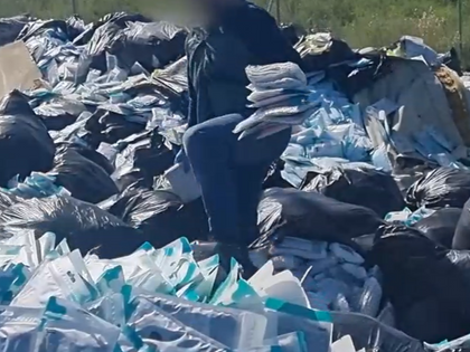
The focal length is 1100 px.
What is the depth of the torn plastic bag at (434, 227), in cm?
445.7
